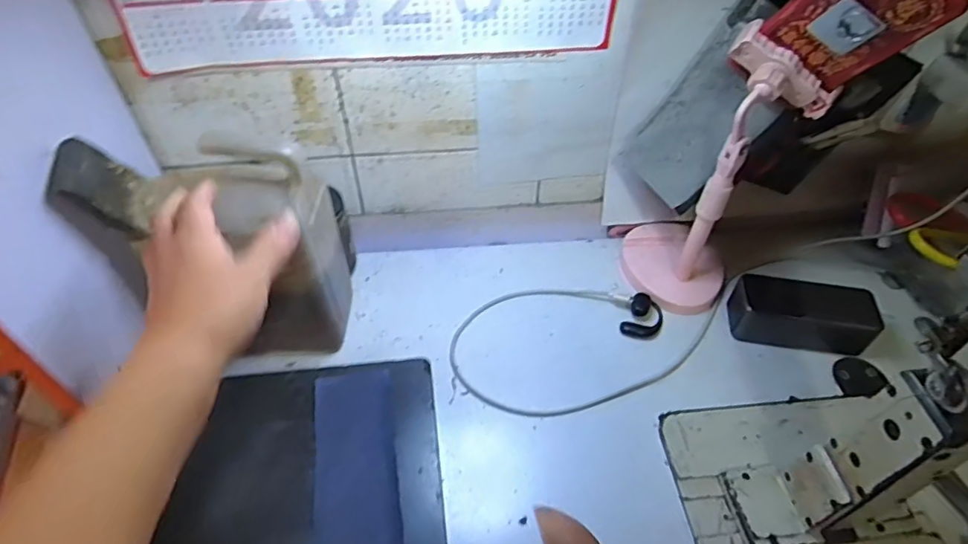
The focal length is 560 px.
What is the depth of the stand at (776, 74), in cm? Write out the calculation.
Edge pixels: (793, 54), (649, 297)
Real span ≈ 27.5 cm
Span in the image = sqrt((793 - 649)^2 + (297 - 54)^2) = 282 px
Distance from the camera = focal length * real span / span in the image = 560 * 27.5 / 282 = 54.6 cm
